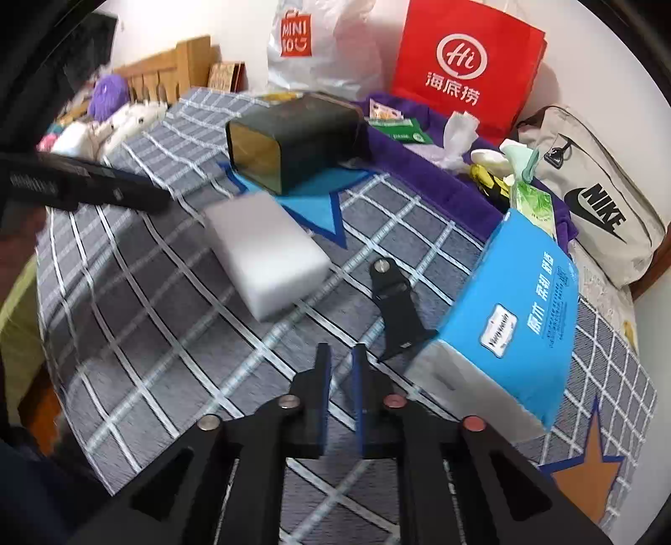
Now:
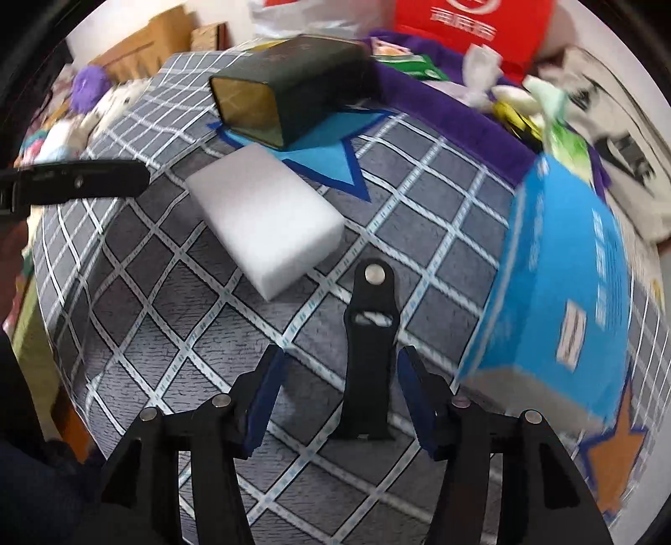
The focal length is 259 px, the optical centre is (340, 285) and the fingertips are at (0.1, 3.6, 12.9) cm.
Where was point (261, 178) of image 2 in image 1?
[264, 218]
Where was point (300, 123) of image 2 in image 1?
[297, 174]
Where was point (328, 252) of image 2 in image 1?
[315, 283]
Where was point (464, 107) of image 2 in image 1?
[438, 171]
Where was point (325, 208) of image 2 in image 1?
[314, 248]
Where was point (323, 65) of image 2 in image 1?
[324, 125]
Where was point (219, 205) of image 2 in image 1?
[228, 235]
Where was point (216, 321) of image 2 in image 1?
[208, 328]
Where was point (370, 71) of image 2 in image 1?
[362, 134]
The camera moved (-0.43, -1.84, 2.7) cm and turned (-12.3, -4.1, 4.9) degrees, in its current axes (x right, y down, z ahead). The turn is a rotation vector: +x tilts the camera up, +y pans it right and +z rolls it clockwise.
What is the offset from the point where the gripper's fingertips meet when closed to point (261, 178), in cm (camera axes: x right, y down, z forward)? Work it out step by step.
Match in image 1: (264, 218)
Lens distortion: too large to triangulate
Depth: about 11.9 cm
Right of the camera: about -4.0 cm
Down from the camera: about -5.4 cm
From the fingertips = (right, down, depth) - fingertips = (-4.0, -5.4, 11.9) - (0.1, 3.6, 12.9) = (-4.1, -9.0, -1.0) cm
Would closing now pinch that exact spot? no
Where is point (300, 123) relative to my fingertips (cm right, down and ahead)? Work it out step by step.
Match in image 1: (297, 174)
Lens distortion: too large to triangulate
Depth: about 16.6 cm
Right of the camera: about -3.1 cm
Down from the camera: about -12.2 cm
From the fingertips = (right, down, depth) - fingertips = (-3.1, -12.2, 16.6) - (0.1, 3.6, 12.9) = (-3.2, -15.8, 3.7) cm
Would closing now pinch that exact spot? no
